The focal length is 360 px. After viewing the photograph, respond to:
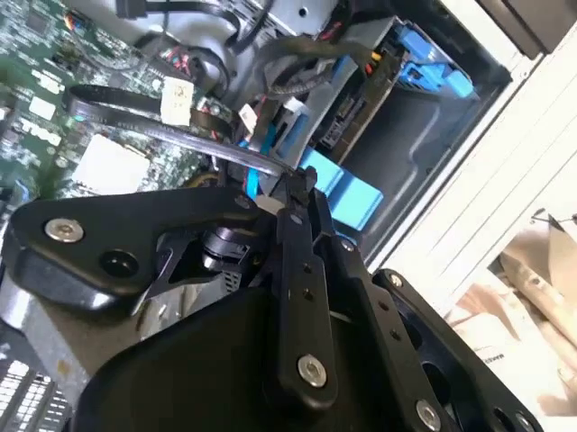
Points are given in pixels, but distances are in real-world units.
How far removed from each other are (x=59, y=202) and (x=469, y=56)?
19.0 centimetres

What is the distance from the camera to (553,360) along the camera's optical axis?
57.2cm

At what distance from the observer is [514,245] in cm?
82.7

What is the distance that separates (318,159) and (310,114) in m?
0.033

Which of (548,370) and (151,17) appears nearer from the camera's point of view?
(151,17)

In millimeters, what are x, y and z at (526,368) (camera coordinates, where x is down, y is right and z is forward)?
(249, 387, 573)

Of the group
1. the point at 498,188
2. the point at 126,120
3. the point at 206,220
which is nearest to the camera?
the point at 206,220

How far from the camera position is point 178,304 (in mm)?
254

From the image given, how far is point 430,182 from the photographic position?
0.196 m

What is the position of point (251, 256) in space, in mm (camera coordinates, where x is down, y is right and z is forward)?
(13, -11, 110)

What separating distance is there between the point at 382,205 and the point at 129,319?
0.181m

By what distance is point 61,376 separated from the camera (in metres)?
0.062

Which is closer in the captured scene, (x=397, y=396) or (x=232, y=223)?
(x=397, y=396)

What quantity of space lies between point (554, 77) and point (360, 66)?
0.332 meters

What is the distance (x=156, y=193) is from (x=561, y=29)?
20.1cm

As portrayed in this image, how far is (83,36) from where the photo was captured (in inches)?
9.86

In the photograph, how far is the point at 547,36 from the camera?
169mm

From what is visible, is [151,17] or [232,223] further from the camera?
[151,17]

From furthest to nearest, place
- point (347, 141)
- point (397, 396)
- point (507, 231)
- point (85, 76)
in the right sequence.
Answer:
point (507, 231)
point (85, 76)
point (347, 141)
point (397, 396)

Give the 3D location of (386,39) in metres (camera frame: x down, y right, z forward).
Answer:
(-0.086, 0.048, 0.173)

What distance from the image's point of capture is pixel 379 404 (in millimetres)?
69

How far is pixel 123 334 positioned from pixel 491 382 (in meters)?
0.084

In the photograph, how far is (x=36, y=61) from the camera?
0.250 meters
